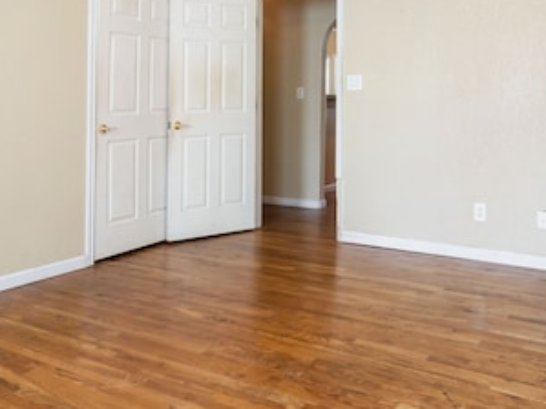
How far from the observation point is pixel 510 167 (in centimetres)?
391

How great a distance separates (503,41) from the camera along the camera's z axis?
3.82 meters

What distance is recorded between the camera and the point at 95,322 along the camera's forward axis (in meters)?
2.95

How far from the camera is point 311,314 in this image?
9.96 ft

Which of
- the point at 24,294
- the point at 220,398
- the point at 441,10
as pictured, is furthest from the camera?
the point at 441,10

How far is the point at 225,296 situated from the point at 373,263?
1.19m

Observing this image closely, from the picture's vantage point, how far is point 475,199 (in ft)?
13.4

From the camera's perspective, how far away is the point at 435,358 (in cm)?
252

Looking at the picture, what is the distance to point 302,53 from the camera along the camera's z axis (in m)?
6.16

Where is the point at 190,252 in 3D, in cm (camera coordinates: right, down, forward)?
(-62, 35, 436)

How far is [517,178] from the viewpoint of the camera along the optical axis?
3.89 m

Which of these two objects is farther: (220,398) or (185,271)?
(185,271)

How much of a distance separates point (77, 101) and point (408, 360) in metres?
2.68

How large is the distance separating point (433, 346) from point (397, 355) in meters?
0.21

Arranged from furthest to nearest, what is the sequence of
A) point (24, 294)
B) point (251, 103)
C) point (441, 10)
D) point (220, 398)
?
point (251, 103), point (441, 10), point (24, 294), point (220, 398)

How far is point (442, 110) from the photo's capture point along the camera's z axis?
4.11 meters

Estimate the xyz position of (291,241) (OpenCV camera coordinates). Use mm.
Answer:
(147, 291, 4702)

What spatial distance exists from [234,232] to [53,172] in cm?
174

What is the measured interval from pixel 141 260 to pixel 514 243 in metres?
2.61

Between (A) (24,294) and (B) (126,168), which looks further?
(B) (126,168)

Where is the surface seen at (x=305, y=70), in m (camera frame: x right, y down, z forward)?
(0.36, -1.49, 6.18)

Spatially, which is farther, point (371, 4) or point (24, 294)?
point (371, 4)

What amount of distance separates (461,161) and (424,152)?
10.8 inches
